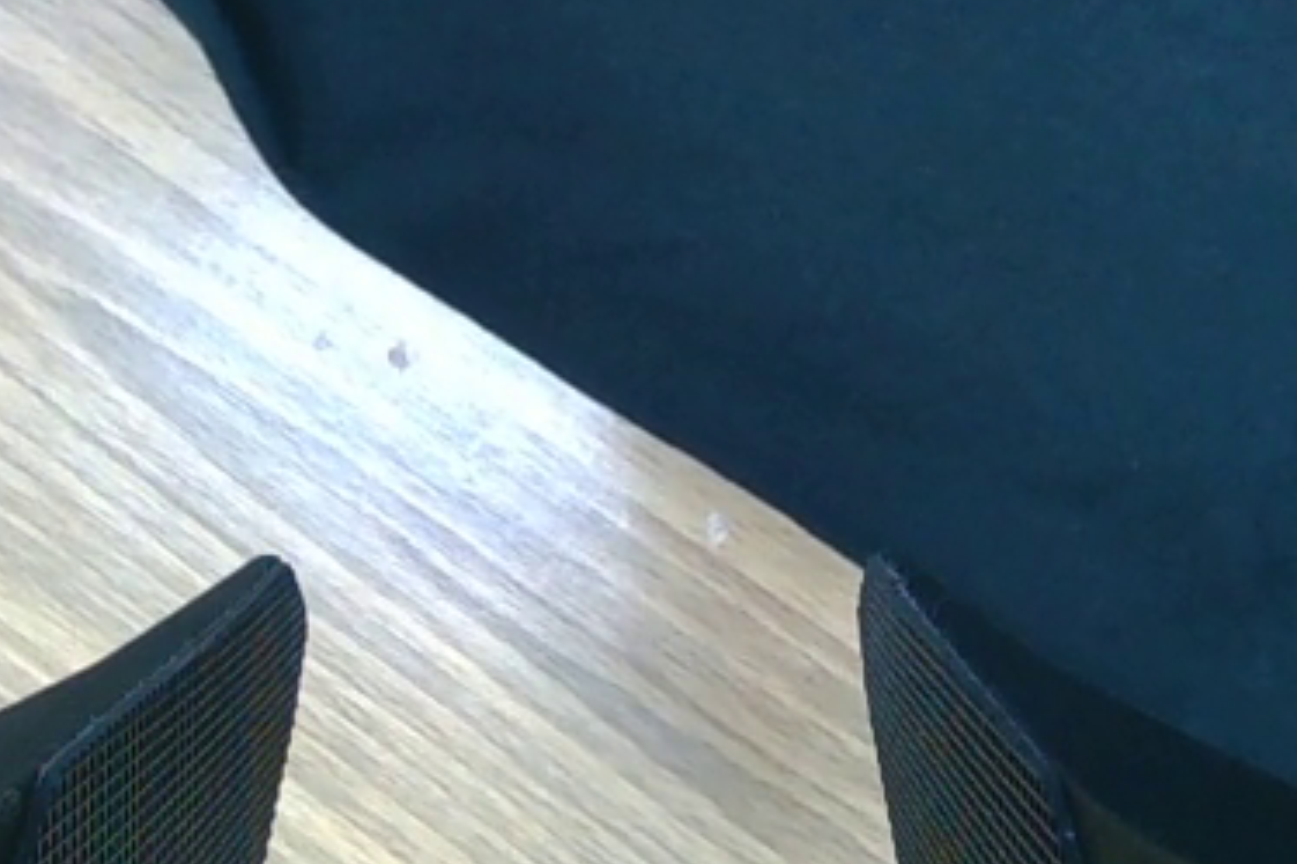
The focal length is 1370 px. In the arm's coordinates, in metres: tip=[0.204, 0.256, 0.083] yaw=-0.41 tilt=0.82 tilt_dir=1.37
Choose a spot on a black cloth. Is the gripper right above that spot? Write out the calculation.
Black cloth: at (1069, 22)
Where the gripper would land: (683, 499)
Offset right in the image ≈ 0.058 m
Offset up in the image ≈ 0.071 m
Image right, in the arm's axes = (cos(yaw), sin(yaw)) = (cos(-0.41), sin(-0.41)) = (0.917, -0.399)
Image up, in the arm's axes = (-sin(yaw), cos(yaw)) = (0.399, 0.917)
Move = offset right · image right + offset up · image up = 0.058 · (0.917, -0.399) + 0.071 · (0.399, 0.917) = (0.082, 0.042) m
New position = tip + move = (0.204, 0.256) + (0.082, 0.042) = (0.286, 0.298) m
Length of the move = √(0.082² + 0.042²) = 0.092 m
Lined up (within 0.02 m)? 0.092 ≥ 0.02, so no
